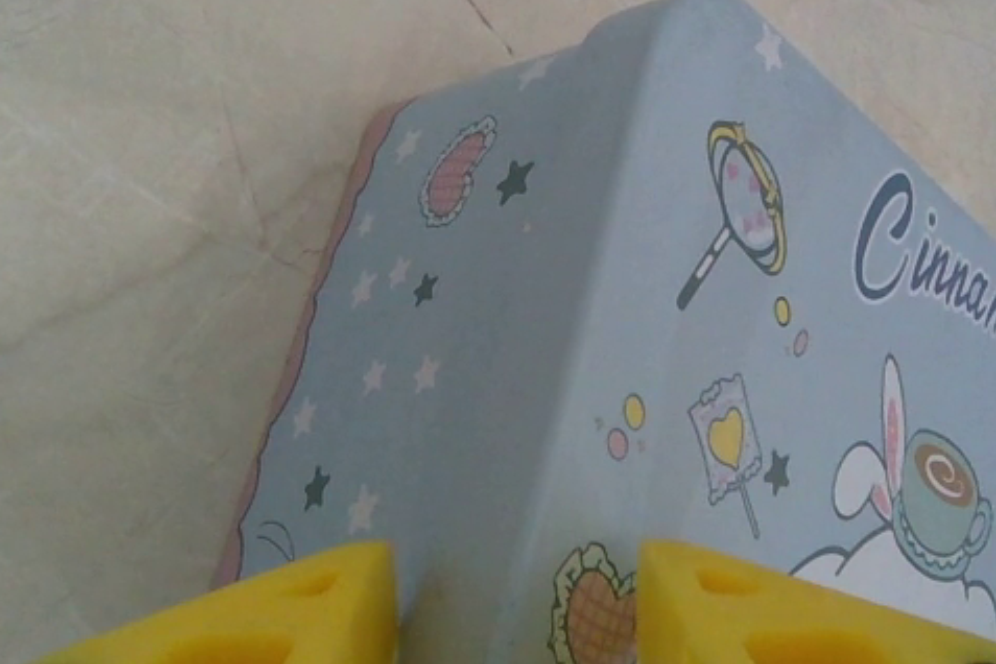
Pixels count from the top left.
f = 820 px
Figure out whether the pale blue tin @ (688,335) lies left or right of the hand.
right
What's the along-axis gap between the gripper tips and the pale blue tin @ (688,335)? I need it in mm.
19
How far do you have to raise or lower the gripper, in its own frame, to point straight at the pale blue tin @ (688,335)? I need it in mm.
22 up
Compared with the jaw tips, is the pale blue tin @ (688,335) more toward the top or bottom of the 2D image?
top
